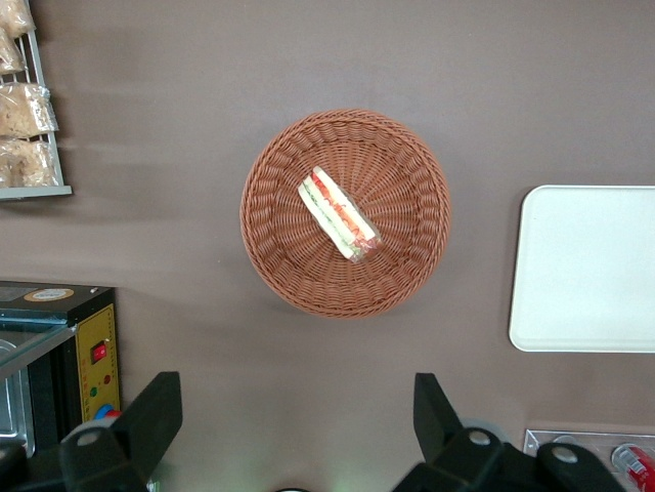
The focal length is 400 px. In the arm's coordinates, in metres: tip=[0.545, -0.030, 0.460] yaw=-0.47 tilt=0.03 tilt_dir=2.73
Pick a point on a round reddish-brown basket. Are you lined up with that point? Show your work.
Round reddish-brown basket: at (266, 257)
Where the gripper would land: (329, 237)
Offset right in the picture ~ -0.092 m
Offset up in the picture ~ -0.027 m
Picture right, in the arm's axes = (cos(yaw), sin(yaw)) = (cos(-0.47), sin(-0.47)) = (0.892, -0.453)
Picture up, in the arm's axes = (-sin(yaw), cos(yaw)) = (0.453, 0.892)
Move = offset right * picture right + offset up * picture up = -0.092 * (0.892, -0.453) + (-0.027) * (0.453, 0.892) = (-0.094, 0.018) m
Target = tip + move = (0.545, -0.030) + (-0.094, 0.018) = (0.451, -0.012) m
Distance to move = sqrt((-0.094)**2 + 0.018**2) = 0.096 m
Lined up (within 0.02 m)? 0.096 >= 0.02, so no
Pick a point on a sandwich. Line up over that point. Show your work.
Sandwich: at (338, 214)
Where the gripper would land: (329, 237)
Offset right in the picture ~ 0.015 m
Offset up in the picture ~ 0.040 m
Picture right, in the arm's axes = (cos(yaw), sin(yaw)) = (cos(-0.47), sin(-0.47)) = (0.892, -0.453)
Picture up, in the arm's axes = (-sin(yaw), cos(yaw)) = (0.453, 0.892)
Move = offset right * picture right + offset up * picture up = 0.015 * (0.892, -0.453) + 0.040 * (0.453, 0.892) = (0.032, 0.029) m
Target = tip + move = (0.545, -0.030) + (0.032, 0.029) = (0.577, -0.001) m
Distance to move = sqrt(0.032**2 + 0.029**2) = 0.043 m
Lined up before the move (within 0.02 m)? 0.043 >= 0.02, so no
